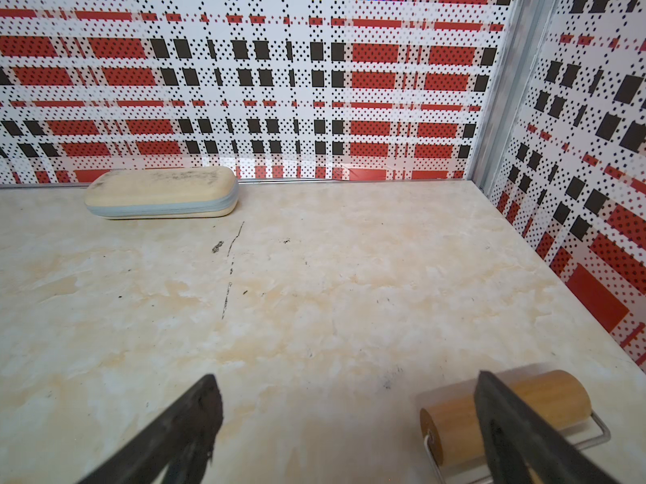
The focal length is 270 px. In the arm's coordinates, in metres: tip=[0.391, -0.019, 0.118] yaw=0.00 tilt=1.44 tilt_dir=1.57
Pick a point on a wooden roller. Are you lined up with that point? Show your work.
Wooden roller: pixel (555, 399)
Spot straight below the gripper: below the image
Gap right in the image ≈ 0.131 m
Gap up in the image ≈ 0.039 m
Image right, in the arm's axes = (cos(yaw), sin(yaw)) = (cos(0.00), sin(0.00)) = (1.000, 0.000)
Image up, in the arm's axes = (-sin(yaw), cos(yaw)) = (0.000, 1.000)
Move = gap right * image right + gap up * image up = 0.131 * (1.000, 0.000) + 0.039 * (0.000, 1.000) = (0.131, 0.039) m
New position = tip + move = (0.391, -0.019) + (0.131, 0.039) = (0.522, 0.020) m
Distance to move = sqrt(0.131^2 + 0.039^2) = 0.137 m
Lined up (within 0.02 m)? 0.137 >= 0.02, so no
